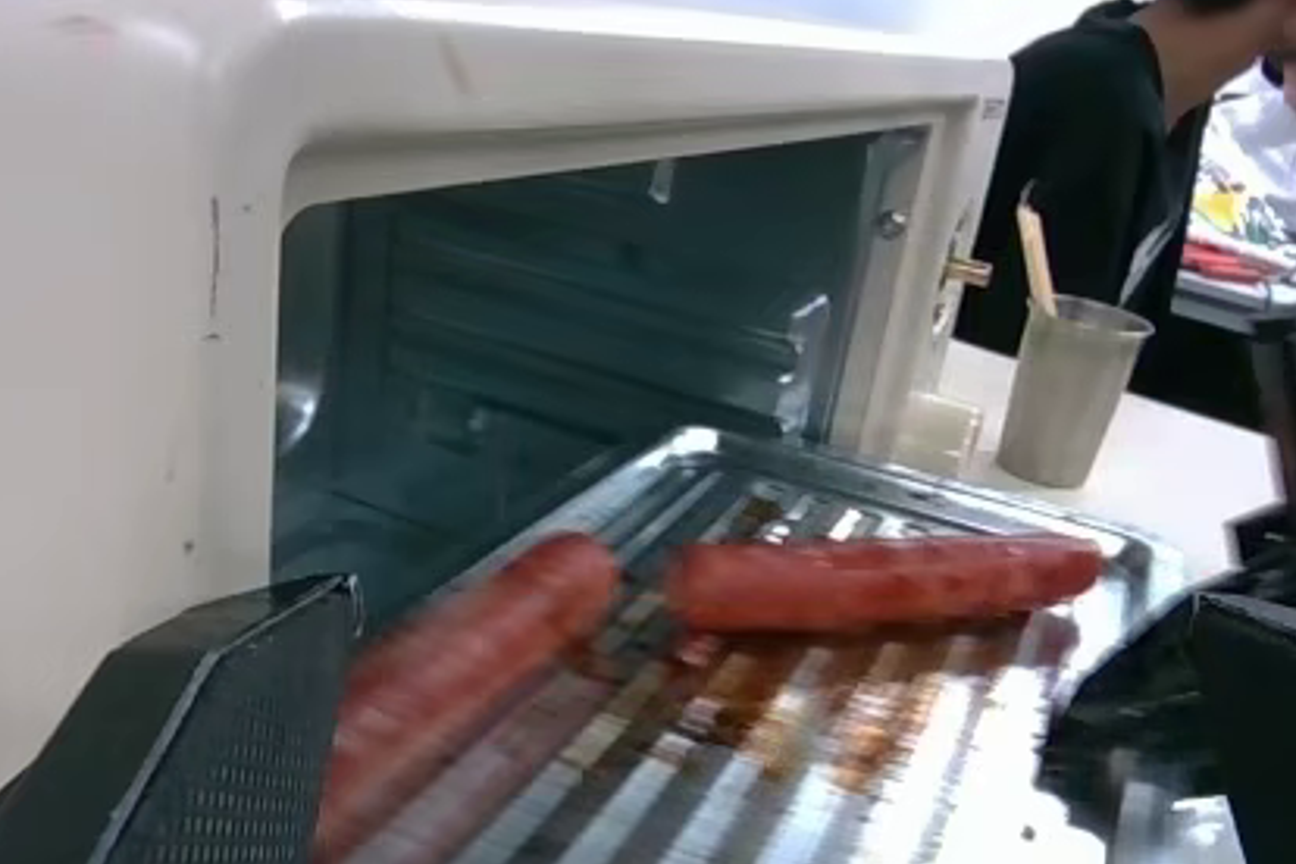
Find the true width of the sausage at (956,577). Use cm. roughly 2.2 cm
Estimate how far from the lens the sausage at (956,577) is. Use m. Maybe 0.306 m.
